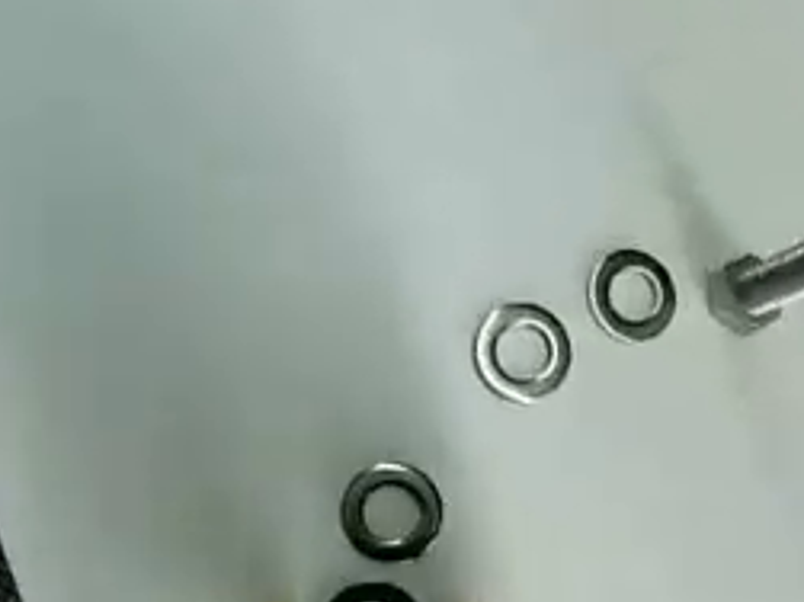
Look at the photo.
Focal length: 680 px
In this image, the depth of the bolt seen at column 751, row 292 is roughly 12.3 centimeters.
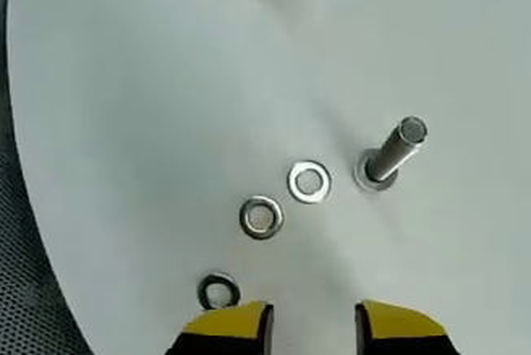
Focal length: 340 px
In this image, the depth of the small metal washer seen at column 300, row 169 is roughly 15.6 centimeters.
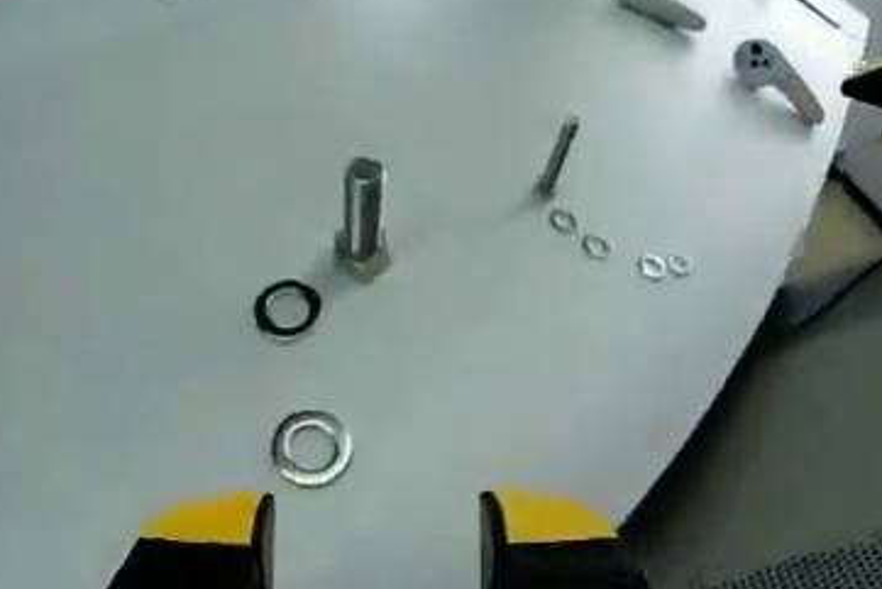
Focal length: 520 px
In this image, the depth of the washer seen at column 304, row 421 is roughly 23.3 centimeters.
